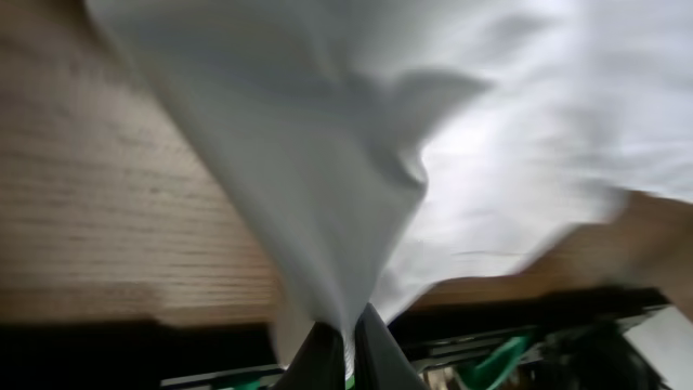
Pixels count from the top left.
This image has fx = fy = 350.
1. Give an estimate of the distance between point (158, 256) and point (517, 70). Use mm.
Around 143 mm.
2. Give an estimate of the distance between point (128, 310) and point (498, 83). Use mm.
Around 167 mm.
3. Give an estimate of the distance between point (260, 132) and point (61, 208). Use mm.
Around 62 mm.
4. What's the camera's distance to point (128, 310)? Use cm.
Around 14.2 cm.
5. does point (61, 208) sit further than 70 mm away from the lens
yes
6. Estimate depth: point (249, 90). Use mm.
It's 97 mm away.
